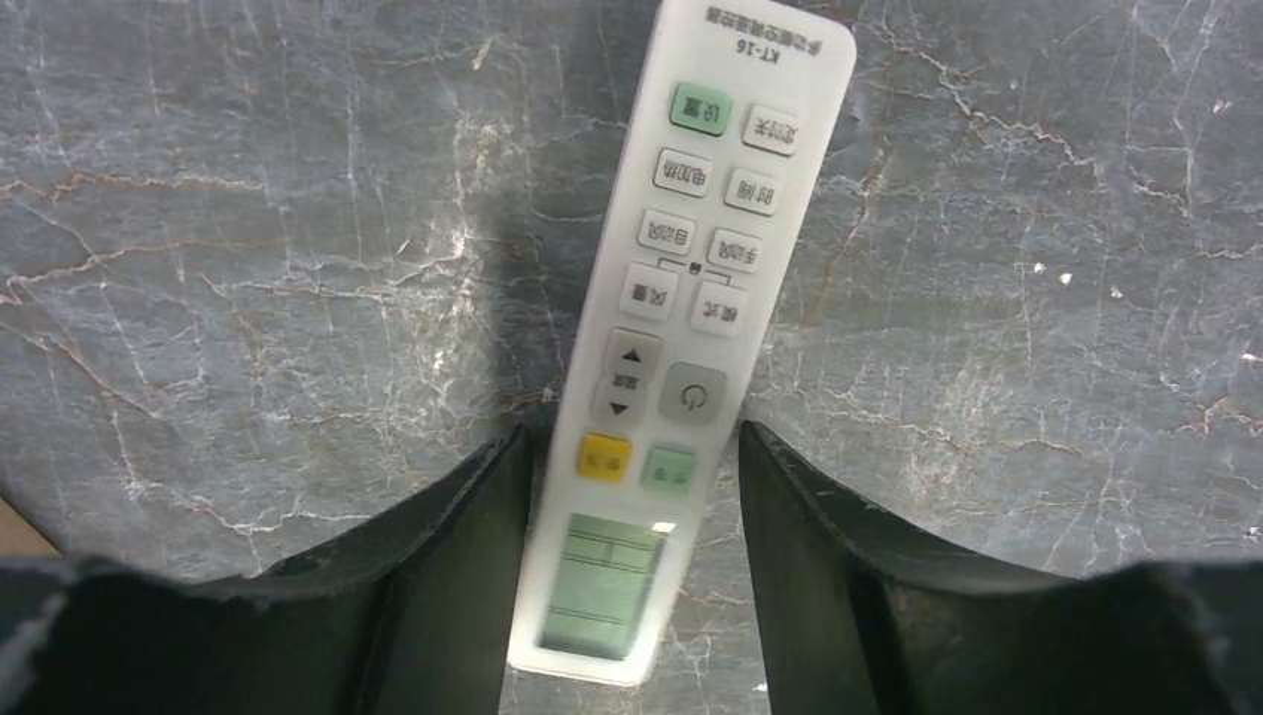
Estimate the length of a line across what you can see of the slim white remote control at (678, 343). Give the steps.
Actual span ≈ 3.5 cm
Endpoints: (581, 318), (754, 363)
Apparent span = √((754 − 581)² + (363 − 318)²) = 179 px
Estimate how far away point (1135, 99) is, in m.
0.134
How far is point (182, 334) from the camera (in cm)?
13.9
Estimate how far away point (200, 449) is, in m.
0.148
